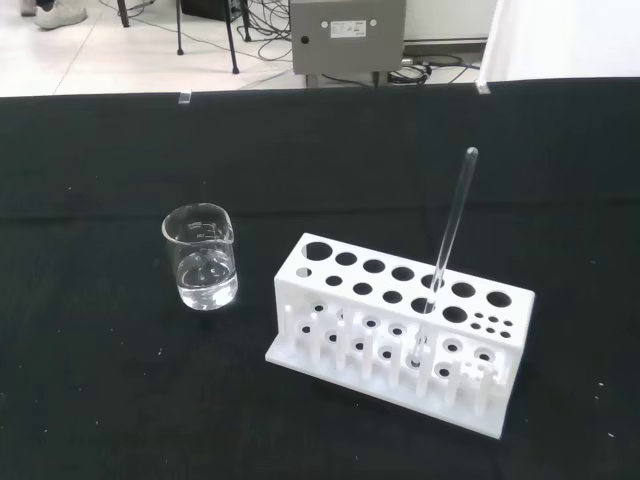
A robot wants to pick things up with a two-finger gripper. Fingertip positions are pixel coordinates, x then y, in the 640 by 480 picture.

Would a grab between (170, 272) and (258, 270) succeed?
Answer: No

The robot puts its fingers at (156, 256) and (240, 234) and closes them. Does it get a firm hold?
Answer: Yes

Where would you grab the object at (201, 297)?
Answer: [[156, 252], [242, 237]]

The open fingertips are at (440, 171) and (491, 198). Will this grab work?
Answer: Yes

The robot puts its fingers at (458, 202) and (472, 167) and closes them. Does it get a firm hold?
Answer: No

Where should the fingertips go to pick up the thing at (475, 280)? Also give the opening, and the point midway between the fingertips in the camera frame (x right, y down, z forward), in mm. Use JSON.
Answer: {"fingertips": [[437, 180], [487, 177]], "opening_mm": 38, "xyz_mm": [106, -47, 464]}

